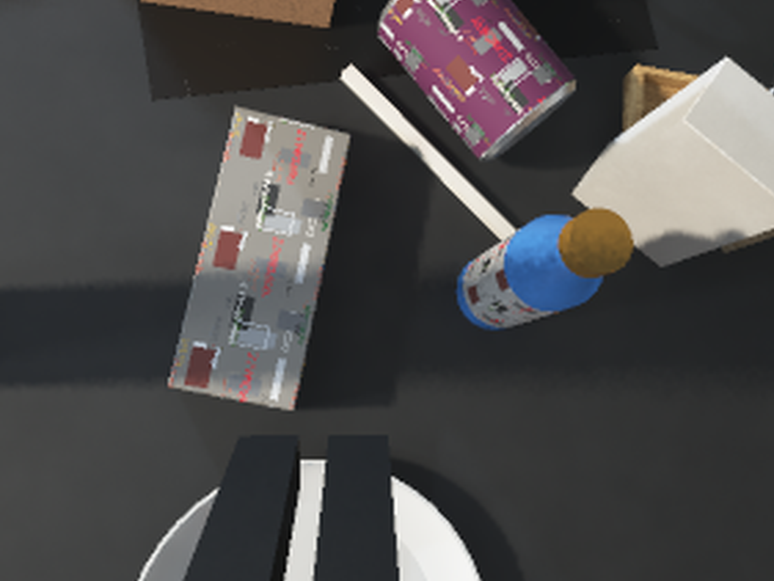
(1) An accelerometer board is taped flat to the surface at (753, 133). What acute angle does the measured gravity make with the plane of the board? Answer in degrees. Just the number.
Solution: 90
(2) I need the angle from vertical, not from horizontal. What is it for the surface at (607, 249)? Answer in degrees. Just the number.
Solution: 90
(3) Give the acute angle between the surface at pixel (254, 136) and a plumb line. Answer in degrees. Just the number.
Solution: 90
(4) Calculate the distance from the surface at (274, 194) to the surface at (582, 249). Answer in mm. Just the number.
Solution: 176
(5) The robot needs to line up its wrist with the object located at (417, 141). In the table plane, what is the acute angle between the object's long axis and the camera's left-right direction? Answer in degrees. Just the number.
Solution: 44
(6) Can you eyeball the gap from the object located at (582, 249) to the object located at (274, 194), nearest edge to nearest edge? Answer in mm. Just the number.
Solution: 88
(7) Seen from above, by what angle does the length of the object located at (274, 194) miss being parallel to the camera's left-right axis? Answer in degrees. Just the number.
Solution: 79
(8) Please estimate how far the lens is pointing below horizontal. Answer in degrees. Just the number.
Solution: 75
